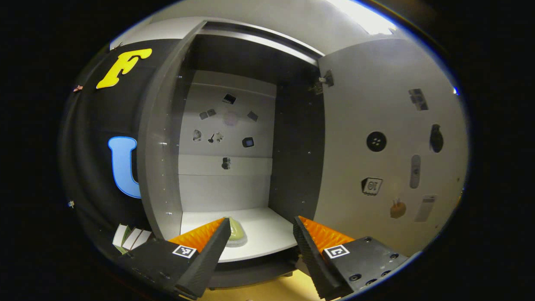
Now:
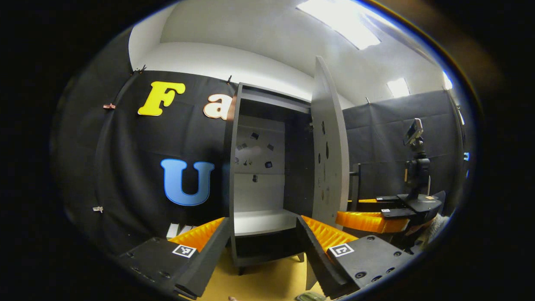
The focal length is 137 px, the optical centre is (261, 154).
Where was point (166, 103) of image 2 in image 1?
[125, 71]
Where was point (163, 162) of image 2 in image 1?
[110, 141]
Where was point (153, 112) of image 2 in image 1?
[109, 83]
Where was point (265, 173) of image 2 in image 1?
[242, 155]
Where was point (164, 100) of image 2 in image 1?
[124, 68]
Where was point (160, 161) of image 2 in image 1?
[108, 140]
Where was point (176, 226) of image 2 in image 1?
[124, 228]
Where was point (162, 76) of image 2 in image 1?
[132, 47]
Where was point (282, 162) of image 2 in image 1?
[269, 140]
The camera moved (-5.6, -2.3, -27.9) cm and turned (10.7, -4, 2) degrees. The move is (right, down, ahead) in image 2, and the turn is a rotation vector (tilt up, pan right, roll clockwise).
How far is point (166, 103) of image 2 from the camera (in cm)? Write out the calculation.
Match in image 1: (125, 71)
Lens distortion: too large to triangulate
Estimated depth: about 67.4 cm
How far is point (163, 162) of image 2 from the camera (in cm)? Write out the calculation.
Match in image 1: (110, 141)
Lens distortion: too large to triangulate
Estimated depth: about 64.2 cm
